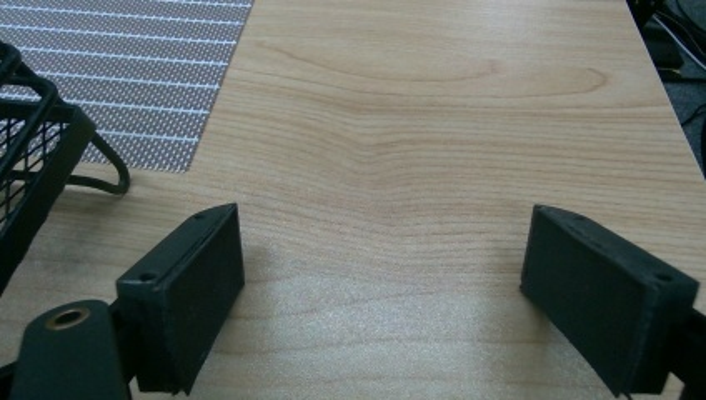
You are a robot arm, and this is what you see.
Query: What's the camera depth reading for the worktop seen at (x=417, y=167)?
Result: 12.2cm
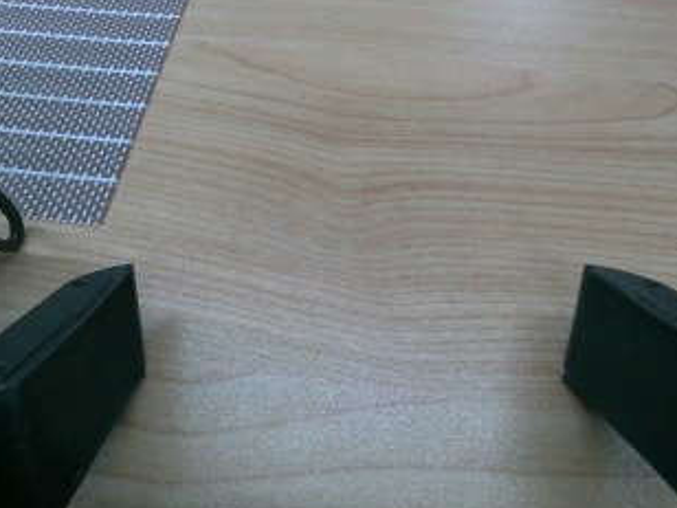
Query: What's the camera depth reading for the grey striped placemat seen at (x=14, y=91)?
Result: 13.0cm
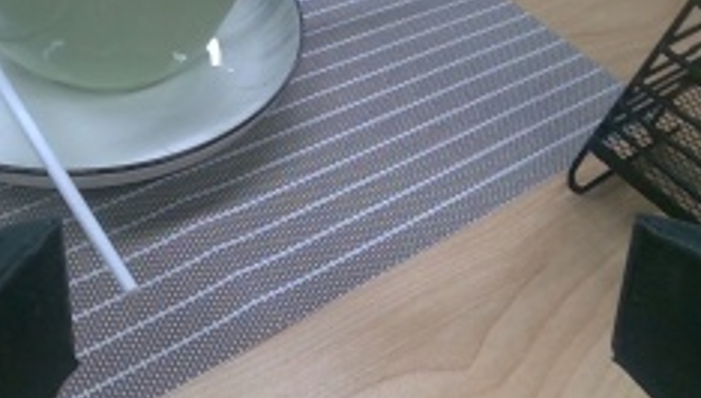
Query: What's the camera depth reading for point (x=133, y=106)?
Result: 25.6cm
